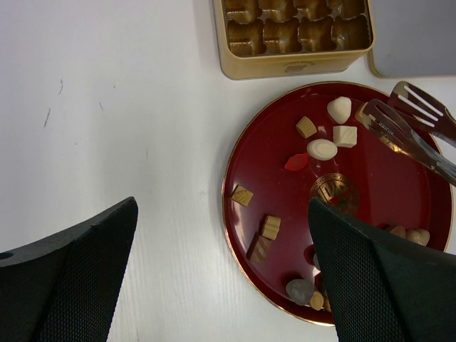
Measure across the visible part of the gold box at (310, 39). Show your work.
Real span ≈ 18.7 cm
Endpoints: (218, 39), (374, 39)
Span in the image = 374 - 218 = 156 px
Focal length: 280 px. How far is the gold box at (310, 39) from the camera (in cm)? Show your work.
Depth = focal length × real span / span in the image = 280 × 18.7 / 156 = 33.6 cm
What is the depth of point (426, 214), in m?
0.38
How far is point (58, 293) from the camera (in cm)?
7.9
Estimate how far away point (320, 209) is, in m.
0.13
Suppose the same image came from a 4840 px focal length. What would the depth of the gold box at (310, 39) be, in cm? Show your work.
Depth = focal length × real span / span in the image = 4840 × 18.7 / 156 = 580.2 cm
